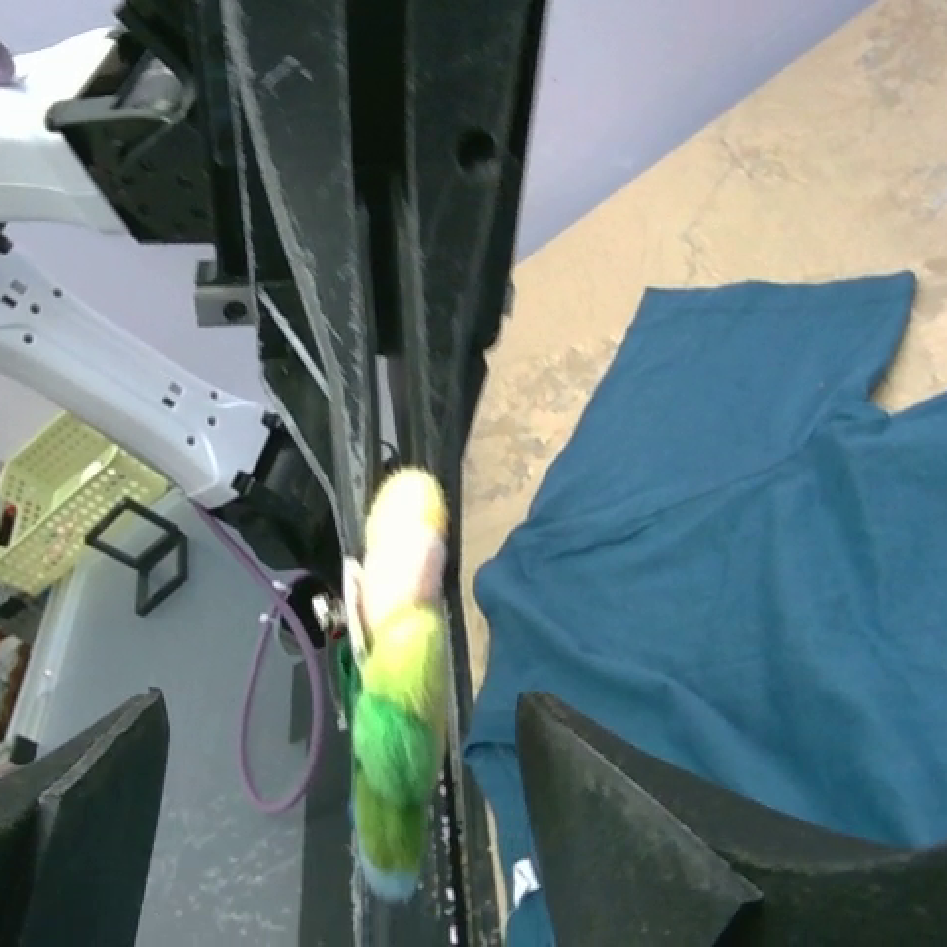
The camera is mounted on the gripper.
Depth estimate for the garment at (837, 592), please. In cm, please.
39.1 cm
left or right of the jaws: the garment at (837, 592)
right
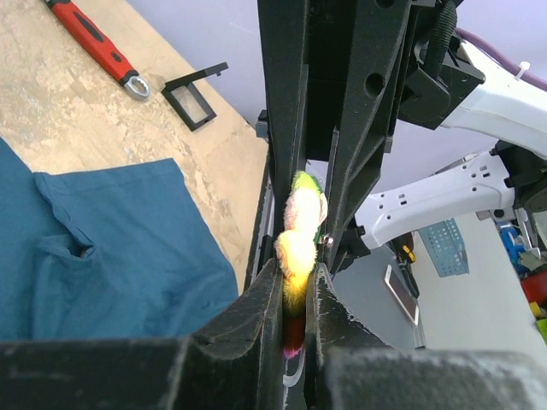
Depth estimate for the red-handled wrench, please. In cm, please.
43.5 cm
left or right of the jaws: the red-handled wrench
left
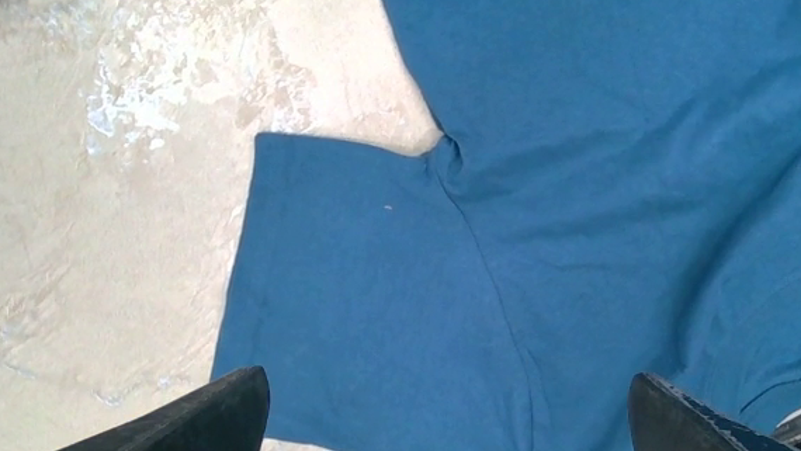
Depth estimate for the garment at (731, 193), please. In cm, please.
34.9 cm
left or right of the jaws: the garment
right
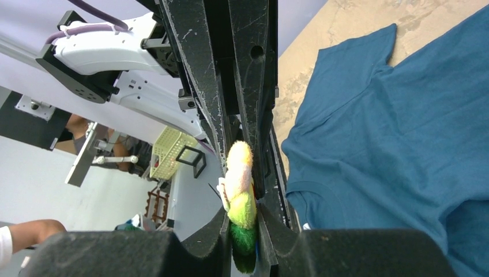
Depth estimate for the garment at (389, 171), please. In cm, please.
32.4 cm
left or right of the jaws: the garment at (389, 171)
right
